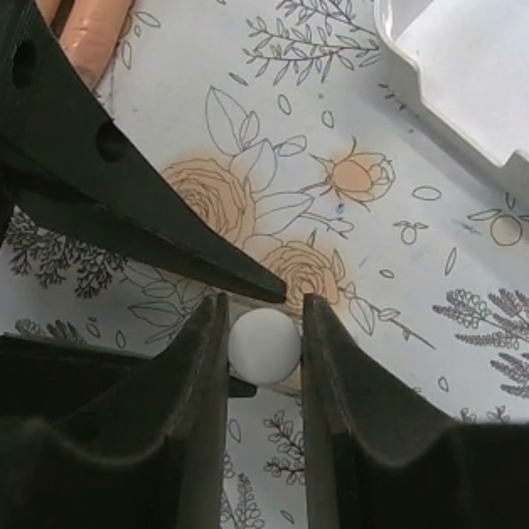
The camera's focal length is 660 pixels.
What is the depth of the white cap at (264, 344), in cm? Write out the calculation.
Actual size: about 1.6 cm
Opposite edges: (264, 307), (264, 386)
Apparent size = 386 - 307 = 79 px
Distance from the camera = focal length * actual size / apparent size = 660 * 1.6 / 79 = 13.4 cm
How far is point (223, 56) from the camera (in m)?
0.23
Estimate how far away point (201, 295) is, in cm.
21.1
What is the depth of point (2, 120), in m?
0.10
